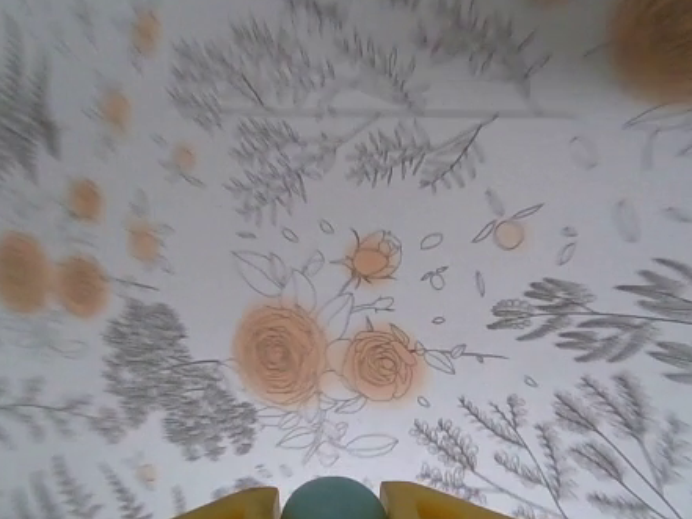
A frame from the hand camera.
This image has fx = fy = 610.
sensor-to-spot at pixel (146, 369) distance: 265 mm.
depth at the spot at pixel (148, 44): 254 mm.
closer to viewer the spot at pixel (385, 392) vs the spot at pixel (138, 428): The spot at pixel (385, 392).
